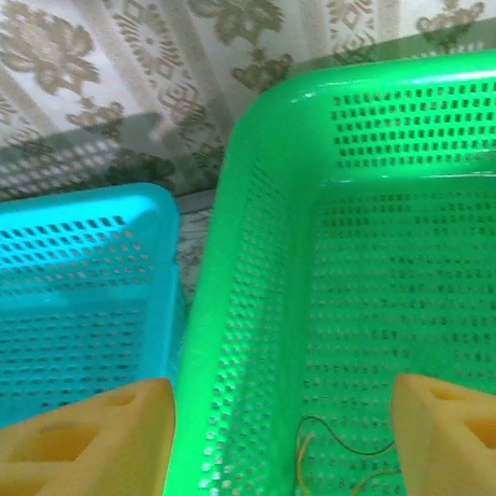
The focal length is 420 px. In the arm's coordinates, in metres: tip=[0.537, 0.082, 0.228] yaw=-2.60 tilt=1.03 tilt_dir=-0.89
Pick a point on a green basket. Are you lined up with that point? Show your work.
Green basket: at (253, 302)
Going straight down, the gripper lands at: (356, 468)
Gap right in the picture ≈ -0.050 m
Gap up in the picture ≈ 0.091 m
Picture right, in the arm's axes = (cos(yaw), sin(yaw)) = (cos(-2.60), sin(-2.60)) = (-0.857, -0.516)
Picture up, in the arm's axes = (-sin(yaw), cos(yaw)) = (0.516, -0.857)
Move = gap right · picture right + gap up · picture up = -0.050 · (-0.857, -0.516) + 0.091 · (0.516, -0.857) = (0.090, -0.052) m
Goal = tip + move = (0.537, 0.082) + (0.090, -0.052) = (0.627, 0.030) m
Length of the move = √(0.090² + (-0.052)²) = 0.104 m
Lined up (within 0.02 m)? 0.104 ≥ 0.02, so no
